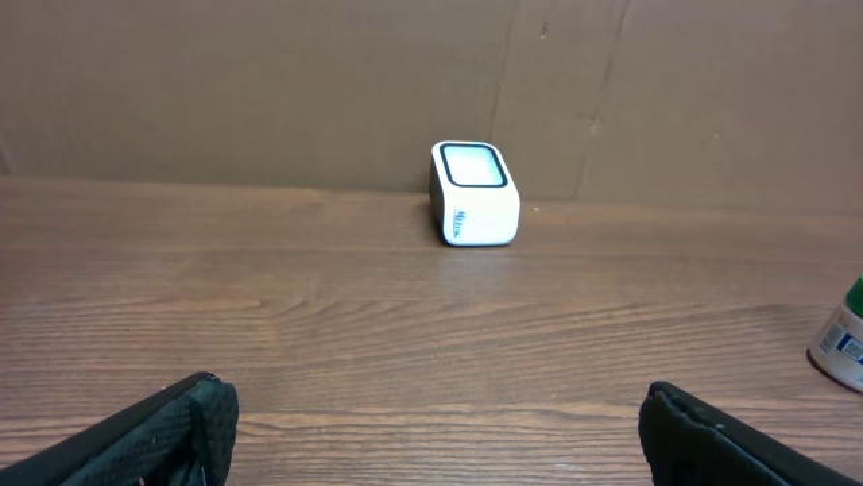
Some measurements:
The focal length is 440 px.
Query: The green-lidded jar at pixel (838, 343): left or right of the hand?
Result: Right.
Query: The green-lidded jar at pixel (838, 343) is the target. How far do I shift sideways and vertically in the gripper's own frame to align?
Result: 33.9 cm to the right / 16.2 cm down.
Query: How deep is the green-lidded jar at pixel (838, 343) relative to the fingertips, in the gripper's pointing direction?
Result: 21.9 cm.
